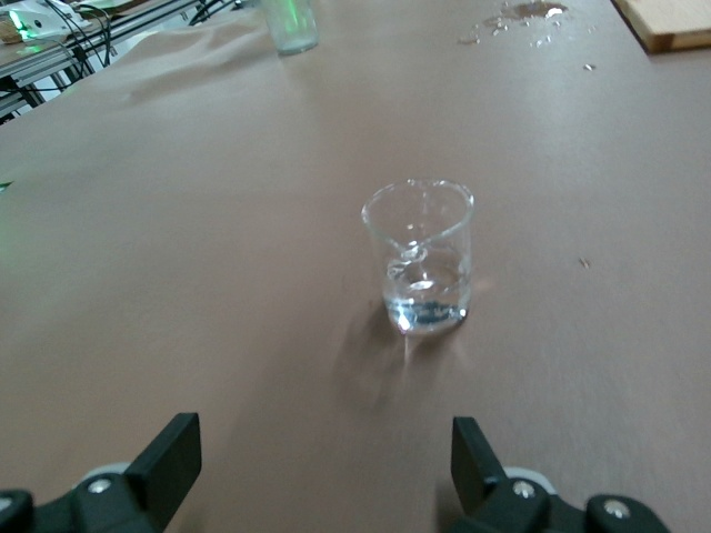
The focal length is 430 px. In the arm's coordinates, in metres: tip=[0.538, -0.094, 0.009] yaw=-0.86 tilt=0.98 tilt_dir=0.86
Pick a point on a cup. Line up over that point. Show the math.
Cup: at (416, 219)
Going straight down, the gripper lands at: (340, 444)
Error right in the image ≈ 0.047 m
Error up in the image ≈ 0.145 m
Image right, in the arm's axes = (cos(yaw), sin(yaw)) = (cos(-0.86), sin(-0.86)) = (0.652, -0.758)
Image up, in the arm's axes = (-sin(yaw), cos(yaw)) = (0.758, 0.652)
Move = error right × image right + error up × image up = 0.047 × (0.652, -0.758) + 0.145 × (0.758, 0.652) = (0.141, 0.059) m
Goal = tip + move = (0.538, -0.094) + (0.141, 0.059) = (0.679, -0.035) m
Distance to move = √(0.141² + 0.059²) = 0.153 m
Lined up before the move (within 0.02 m)? 0.153 ≥ 0.02, so no
